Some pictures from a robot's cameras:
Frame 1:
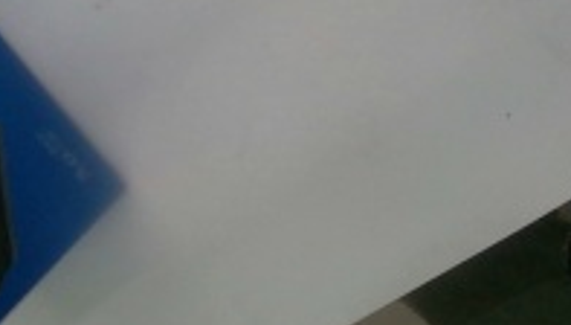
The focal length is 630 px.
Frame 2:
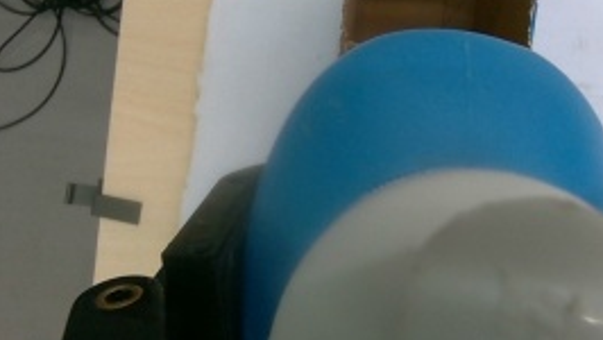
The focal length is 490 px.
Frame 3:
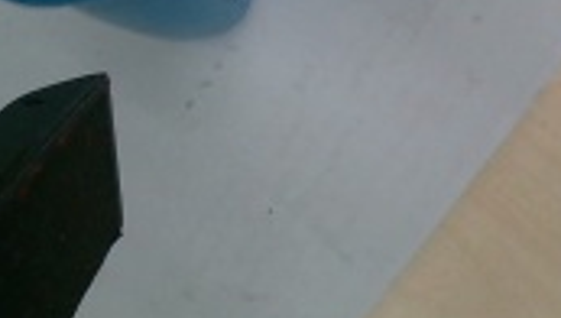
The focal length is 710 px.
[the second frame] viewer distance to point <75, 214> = 1071 mm.
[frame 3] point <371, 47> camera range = 298 mm.
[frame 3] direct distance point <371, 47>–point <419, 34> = 22 mm.
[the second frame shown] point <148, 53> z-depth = 440 mm.
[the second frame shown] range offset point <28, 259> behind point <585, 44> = 699 mm.
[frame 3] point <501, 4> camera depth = 291 mm.
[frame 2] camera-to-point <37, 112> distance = 1066 mm.
